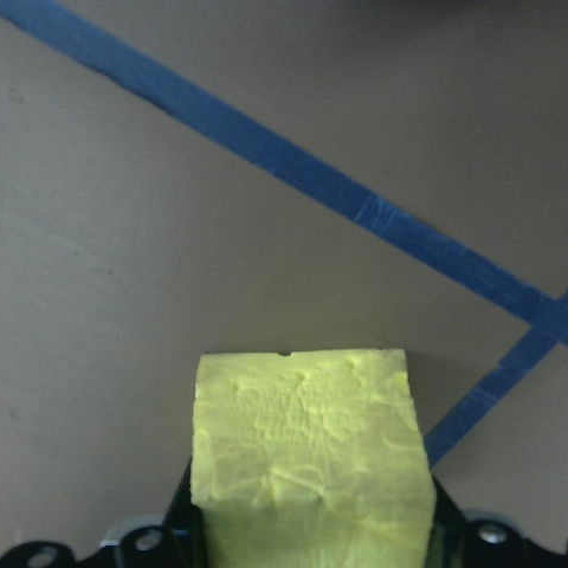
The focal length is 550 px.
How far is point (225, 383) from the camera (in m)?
0.149
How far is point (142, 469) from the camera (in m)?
0.191
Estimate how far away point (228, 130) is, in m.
0.138
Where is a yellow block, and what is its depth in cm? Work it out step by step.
Position in the image: (310, 478)
Opposite edges: (193, 458), (425, 458)
Span in pixels = 425 - 193 = 232 px
Actual span ≈ 5.4 cm
Depth = focal length · actual span / span in pixels = 550 · 5.4 / 232 = 12.8 cm
